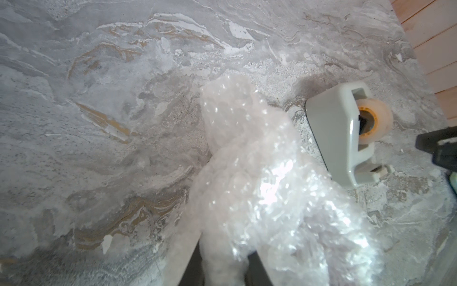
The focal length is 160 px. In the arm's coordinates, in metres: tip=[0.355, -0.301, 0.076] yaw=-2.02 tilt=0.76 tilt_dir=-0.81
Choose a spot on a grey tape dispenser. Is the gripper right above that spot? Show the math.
Grey tape dispenser: pixel (334, 129)
Going straight down, the gripper lands at: (204, 217)
Offset right in the picture ≈ 0.143 m
Offset up in the picture ≈ 0.086 m
Picture right, in the arm's axes = (cos(yaw), sin(yaw)) = (cos(-2.02), sin(-2.02)) = (-0.434, -0.901)
Picture up, in the arm's axes = (-sin(yaw), cos(yaw)) = (0.901, -0.434)
Move = offset right · picture right + offset up · picture up = 0.143 · (-0.434, -0.901) + 0.086 · (0.901, -0.434) = (0.015, -0.166) m
New position = tip + move = (0.355, -0.301) + (0.015, -0.166) = (0.370, -0.467) m
Length of the move = √(0.015² + (-0.166)²) = 0.167 m
Lined up (within 0.02 m)? 0.167 ≥ 0.02, so no
